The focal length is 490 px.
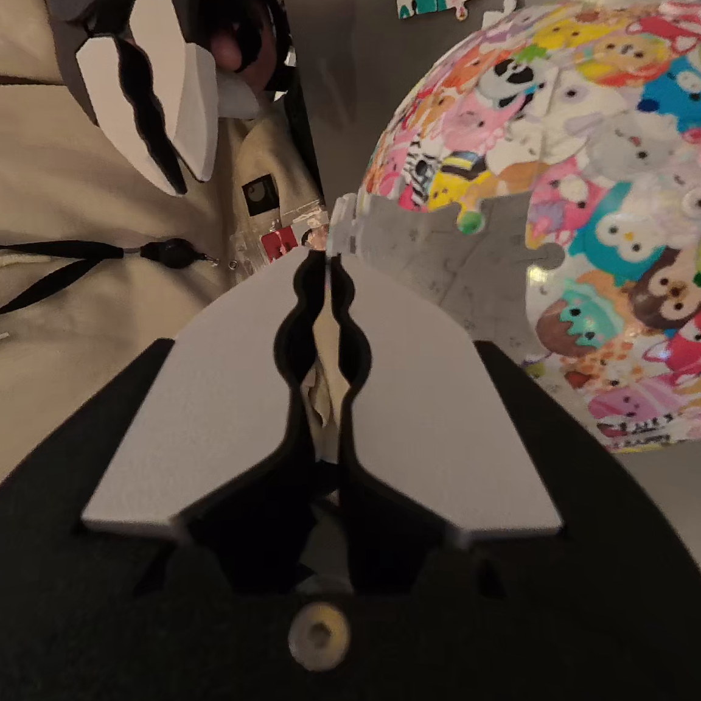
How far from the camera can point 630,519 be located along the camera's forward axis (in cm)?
6.9

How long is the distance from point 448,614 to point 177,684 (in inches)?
1.07

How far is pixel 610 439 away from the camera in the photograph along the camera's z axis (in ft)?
0.403

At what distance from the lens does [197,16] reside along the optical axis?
192mm

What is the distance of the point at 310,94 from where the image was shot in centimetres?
34.1

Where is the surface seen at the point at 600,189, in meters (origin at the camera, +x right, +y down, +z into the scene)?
(0.048, -0.032, 0.095)

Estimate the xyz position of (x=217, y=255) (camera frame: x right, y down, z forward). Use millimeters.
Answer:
(-136, -99, 479)

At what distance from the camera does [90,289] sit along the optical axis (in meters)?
0.422

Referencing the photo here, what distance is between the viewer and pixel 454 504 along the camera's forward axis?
6.9 centimetres

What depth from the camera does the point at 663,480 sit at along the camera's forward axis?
0.230 m

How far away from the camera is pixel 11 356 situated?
387mm

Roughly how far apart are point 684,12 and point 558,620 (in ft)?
0.380

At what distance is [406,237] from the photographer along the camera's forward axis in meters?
0.122

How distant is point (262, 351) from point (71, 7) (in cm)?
24.0

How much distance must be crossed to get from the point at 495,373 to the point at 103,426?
66 millimetres

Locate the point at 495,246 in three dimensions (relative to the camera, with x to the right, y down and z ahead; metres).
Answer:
(0.031, -0.024, 0.107)
